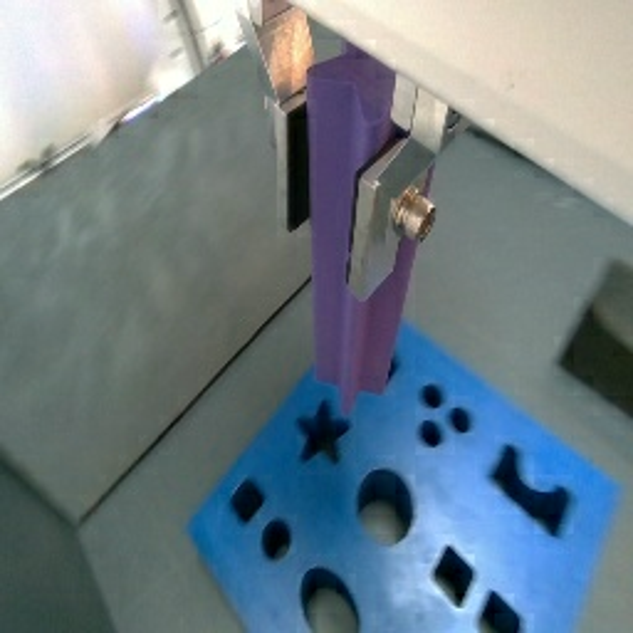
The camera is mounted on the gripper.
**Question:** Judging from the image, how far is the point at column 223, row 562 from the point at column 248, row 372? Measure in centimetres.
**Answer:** 16.5

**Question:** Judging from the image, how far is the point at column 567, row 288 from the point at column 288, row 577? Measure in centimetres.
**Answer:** 38.0

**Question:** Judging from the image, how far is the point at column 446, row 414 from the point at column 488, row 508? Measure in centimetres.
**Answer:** 6.1

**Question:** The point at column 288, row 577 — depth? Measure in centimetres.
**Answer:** 26.9

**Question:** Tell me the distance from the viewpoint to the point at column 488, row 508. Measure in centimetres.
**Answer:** 27.8

